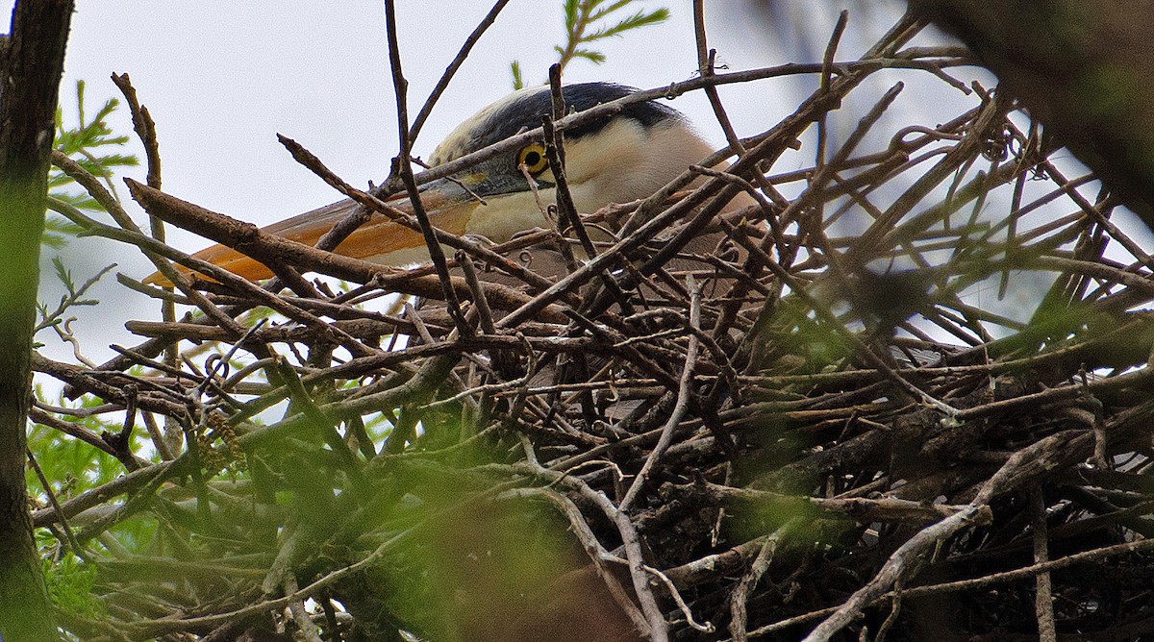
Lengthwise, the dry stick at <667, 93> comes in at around 24.0 centimeters.
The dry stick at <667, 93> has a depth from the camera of 67.1 centimeters.
